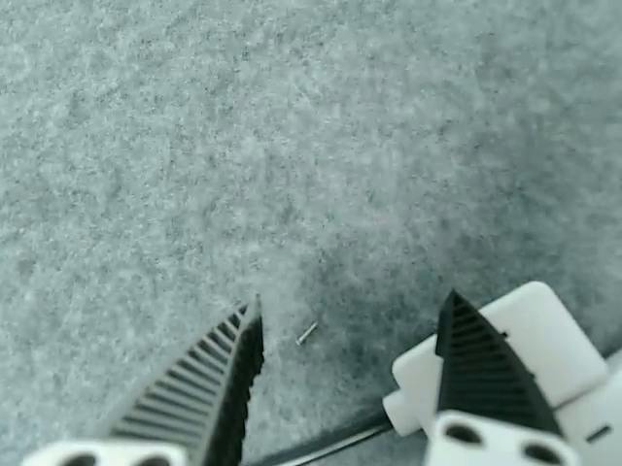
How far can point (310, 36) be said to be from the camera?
179mm

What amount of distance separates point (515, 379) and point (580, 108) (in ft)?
0.345

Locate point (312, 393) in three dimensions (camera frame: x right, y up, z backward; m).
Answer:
(0.001, -0.053, -0.147)

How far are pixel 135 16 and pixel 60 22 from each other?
4.3cm

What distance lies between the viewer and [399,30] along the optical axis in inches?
6.69

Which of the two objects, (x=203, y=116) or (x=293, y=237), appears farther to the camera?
(x=203, y=116)

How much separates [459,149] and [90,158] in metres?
0.153

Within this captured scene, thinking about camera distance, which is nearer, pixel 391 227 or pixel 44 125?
pixel 391 227

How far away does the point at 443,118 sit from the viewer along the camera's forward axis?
0.518 ft

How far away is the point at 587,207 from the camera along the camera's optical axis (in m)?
0.140

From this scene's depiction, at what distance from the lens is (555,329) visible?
0.116 m

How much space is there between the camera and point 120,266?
0.577 feet

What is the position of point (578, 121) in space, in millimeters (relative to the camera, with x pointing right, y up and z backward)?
(90, 38, -147)

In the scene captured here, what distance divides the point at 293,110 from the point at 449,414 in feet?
0.420

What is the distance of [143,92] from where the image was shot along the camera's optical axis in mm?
193

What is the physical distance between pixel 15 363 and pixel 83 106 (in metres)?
0.114

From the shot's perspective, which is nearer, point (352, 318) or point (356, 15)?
point (352, 318)

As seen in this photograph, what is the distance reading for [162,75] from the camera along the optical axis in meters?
0.193

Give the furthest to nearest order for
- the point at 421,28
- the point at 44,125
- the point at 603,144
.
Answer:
the point at 44,125, the point at 421,28, the point at 603,144

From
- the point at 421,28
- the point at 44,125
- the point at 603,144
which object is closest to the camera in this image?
the point at 603,144

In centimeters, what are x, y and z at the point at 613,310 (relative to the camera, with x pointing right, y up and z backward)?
(9.1, -2.3, -13.1)

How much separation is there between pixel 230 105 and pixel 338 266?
82 millimetres

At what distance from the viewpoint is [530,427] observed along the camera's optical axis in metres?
0.076
